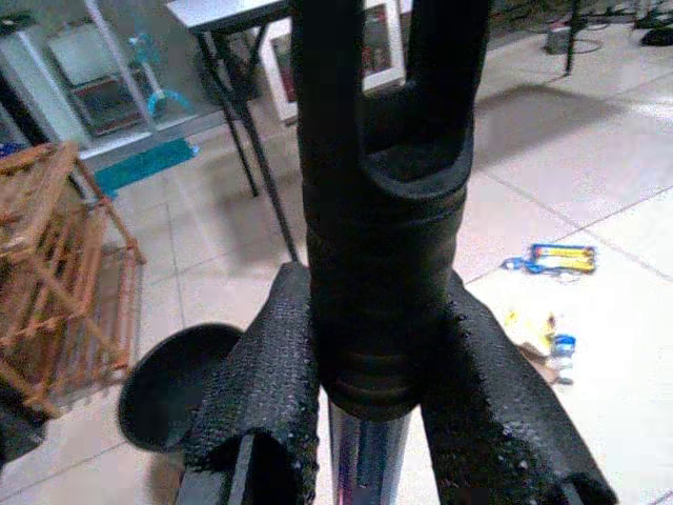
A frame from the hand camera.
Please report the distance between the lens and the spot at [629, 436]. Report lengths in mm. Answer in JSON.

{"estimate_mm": 750}

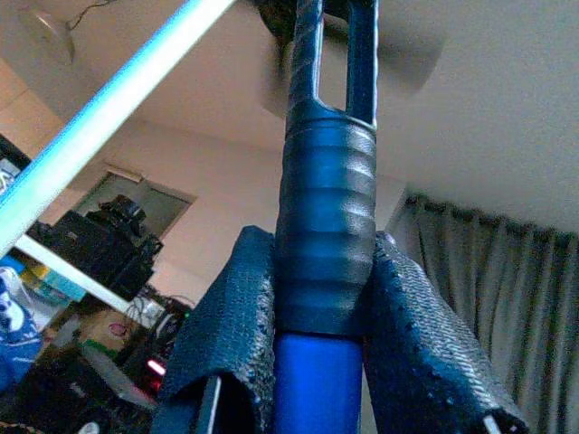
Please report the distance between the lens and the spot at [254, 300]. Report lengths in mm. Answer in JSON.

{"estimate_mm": 66}

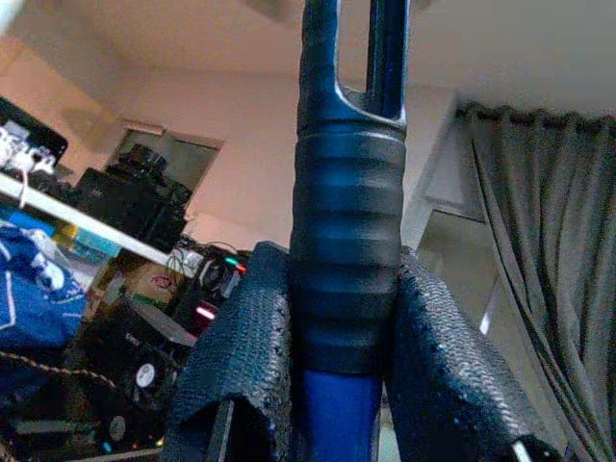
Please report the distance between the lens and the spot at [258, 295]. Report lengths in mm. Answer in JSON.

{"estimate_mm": 71}

